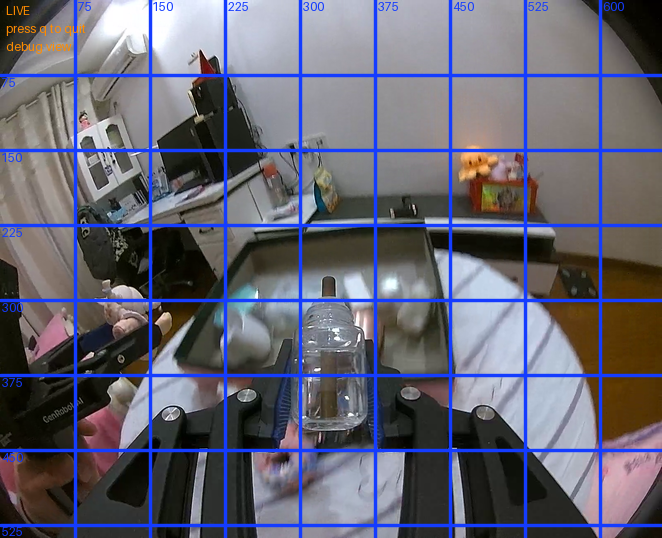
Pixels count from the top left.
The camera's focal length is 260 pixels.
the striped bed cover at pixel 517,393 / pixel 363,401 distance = 0.183 m.
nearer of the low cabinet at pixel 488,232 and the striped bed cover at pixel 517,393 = The striped bed cover.
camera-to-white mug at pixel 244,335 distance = 0.249 m.
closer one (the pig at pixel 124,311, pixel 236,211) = The pig at pixel 124,311.
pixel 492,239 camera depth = 0.892 m.
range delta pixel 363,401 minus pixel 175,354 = -0.151 m.
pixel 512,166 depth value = 0.848 m.
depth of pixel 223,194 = 1.118 m.
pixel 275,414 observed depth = 0.070 m.
